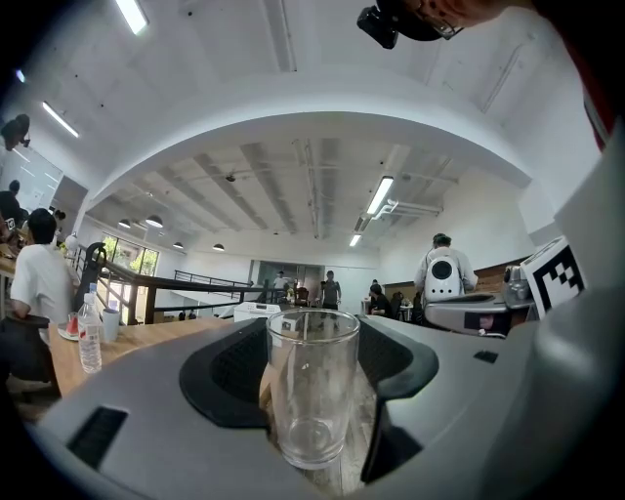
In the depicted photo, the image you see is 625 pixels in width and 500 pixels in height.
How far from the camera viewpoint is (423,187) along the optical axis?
8.691 feet

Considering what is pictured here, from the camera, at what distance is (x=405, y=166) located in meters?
2.31

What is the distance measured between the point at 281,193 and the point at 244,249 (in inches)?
162.84

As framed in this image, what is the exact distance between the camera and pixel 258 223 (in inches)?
247.22

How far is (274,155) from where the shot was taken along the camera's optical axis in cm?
281.1

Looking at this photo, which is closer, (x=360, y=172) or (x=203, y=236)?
(x=360, y=172)

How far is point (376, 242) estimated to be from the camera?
632.5 cm

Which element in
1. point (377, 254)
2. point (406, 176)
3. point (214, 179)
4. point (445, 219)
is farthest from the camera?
point (377, 254)

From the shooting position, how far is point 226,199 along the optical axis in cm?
471.3

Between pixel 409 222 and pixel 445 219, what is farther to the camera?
pixel 409 222

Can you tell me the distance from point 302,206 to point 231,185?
7.638 feet

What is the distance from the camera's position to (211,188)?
4.10 m

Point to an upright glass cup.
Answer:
(312, 391)

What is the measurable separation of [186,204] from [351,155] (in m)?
6.25

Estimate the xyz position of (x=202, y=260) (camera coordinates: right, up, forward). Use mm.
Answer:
(-5883, -789, 6945)

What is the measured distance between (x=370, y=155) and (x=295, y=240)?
5.20 meters

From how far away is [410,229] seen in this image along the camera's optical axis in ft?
13.16

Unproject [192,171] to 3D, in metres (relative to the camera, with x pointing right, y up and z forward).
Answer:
(-3.344, 2.117, 3.246)
